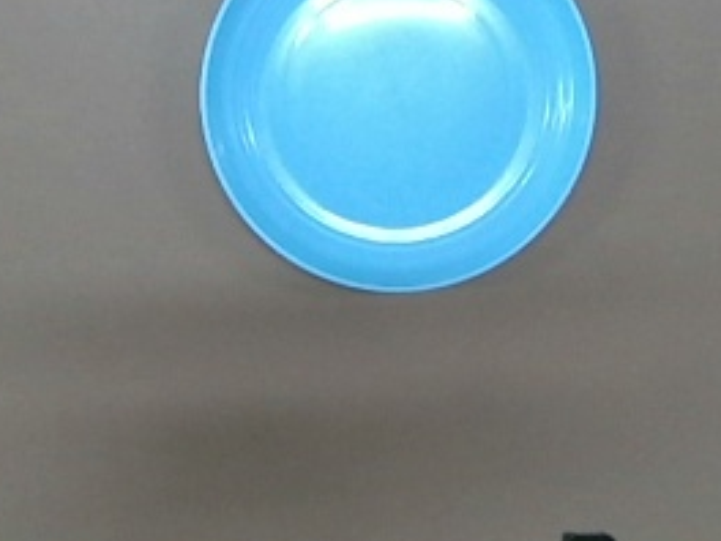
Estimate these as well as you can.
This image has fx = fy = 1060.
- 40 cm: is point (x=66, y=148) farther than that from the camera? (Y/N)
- Y.
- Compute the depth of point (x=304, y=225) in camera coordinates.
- 54.4 cm.
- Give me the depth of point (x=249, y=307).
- 56.5 cm.
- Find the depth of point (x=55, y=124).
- 54.3 cm.
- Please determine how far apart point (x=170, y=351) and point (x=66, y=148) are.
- 12.0 cm.
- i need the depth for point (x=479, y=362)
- 57.5 cm.
